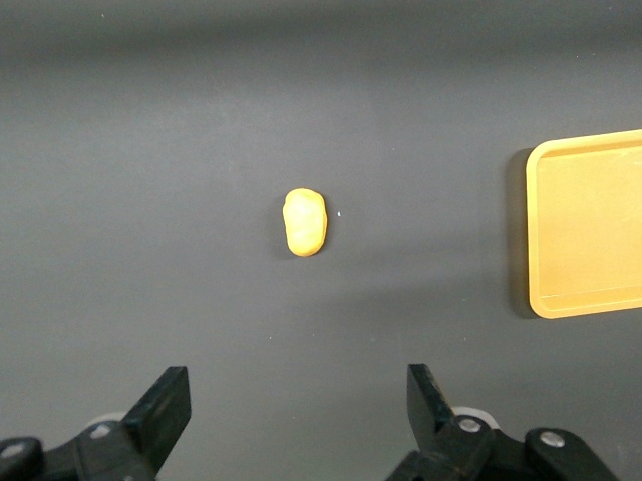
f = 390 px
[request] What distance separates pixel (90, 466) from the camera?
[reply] about 3.5 in
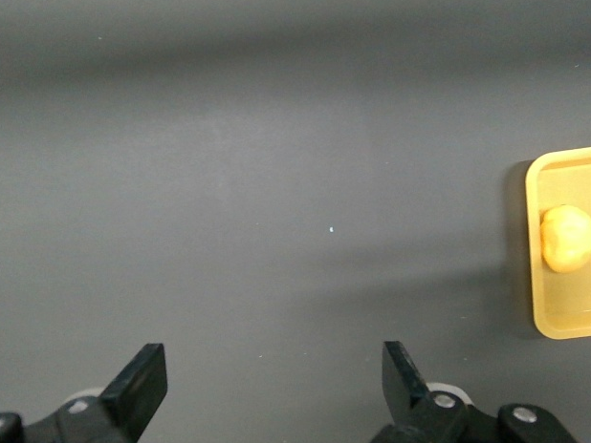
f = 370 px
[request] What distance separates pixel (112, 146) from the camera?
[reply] about 21.0 in
